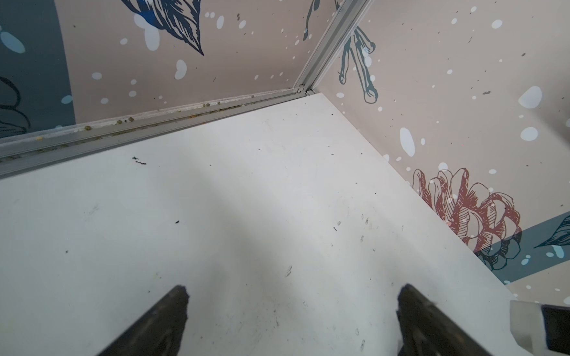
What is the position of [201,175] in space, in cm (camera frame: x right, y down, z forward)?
(-8.7, -0.3, 23.1)

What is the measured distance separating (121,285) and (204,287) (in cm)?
5.5

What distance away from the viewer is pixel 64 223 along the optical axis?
0.514 feet

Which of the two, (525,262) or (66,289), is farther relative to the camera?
(525,262)

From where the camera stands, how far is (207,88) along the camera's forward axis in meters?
0.347

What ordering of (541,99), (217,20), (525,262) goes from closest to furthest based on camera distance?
1. (217,20)
2. (541,99)
3. (525,262)

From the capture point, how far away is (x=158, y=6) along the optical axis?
21.3 cm

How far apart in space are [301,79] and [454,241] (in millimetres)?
482

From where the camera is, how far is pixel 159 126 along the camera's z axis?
0.980ft

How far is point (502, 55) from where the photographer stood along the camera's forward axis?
0.365 m

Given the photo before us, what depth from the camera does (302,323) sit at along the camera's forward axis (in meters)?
0.201

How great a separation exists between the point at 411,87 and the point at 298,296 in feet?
1.495

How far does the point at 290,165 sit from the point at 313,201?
5.9cm

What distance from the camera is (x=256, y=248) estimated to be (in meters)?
0.217

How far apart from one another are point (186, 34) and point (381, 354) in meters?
0.391

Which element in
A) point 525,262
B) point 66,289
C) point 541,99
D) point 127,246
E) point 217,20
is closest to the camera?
point 66,289

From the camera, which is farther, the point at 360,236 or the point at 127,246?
the point at 360,236

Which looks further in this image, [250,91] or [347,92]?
[347,92]

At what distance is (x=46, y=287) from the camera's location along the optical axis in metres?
0.137

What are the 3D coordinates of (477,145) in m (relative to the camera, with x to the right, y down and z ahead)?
(0.392, -0.061, 0.430)

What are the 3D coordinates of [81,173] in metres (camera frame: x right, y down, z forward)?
(-0.162, -0.004, 0.178)

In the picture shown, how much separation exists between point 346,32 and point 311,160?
0.317 meters

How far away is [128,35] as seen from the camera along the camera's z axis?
214 mm
